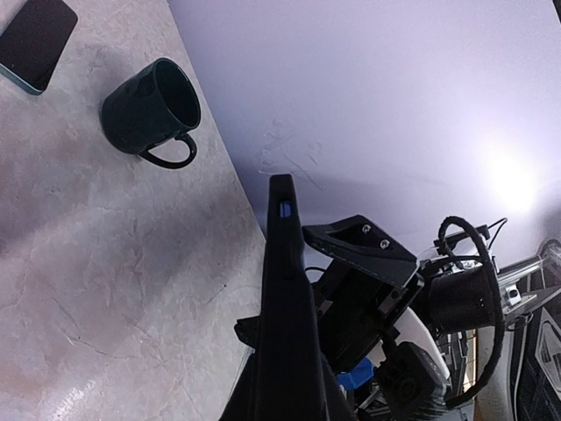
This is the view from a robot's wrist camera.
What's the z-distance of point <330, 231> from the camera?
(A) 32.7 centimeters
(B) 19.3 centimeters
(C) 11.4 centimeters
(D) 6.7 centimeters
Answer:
(B) 19.3 centimeters
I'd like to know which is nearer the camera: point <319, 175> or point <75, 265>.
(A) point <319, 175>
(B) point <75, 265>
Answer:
(B) point <75, 265>
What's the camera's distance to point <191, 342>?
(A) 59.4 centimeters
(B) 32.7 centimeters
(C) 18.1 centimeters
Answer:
(B) 32.7 centimeters
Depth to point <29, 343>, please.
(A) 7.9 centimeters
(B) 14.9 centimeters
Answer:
(B) 14.9 centimeters
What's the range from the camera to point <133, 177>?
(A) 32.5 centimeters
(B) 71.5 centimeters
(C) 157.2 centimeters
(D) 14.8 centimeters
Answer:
(A) 32.5 centimeters
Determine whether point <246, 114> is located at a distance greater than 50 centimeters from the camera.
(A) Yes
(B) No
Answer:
(A) Yes
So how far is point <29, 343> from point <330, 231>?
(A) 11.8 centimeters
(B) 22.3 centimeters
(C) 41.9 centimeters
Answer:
(B) 22.3 centimeters
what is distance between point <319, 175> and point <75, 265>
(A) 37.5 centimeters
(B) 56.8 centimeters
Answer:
(B) 56.8 centimeters
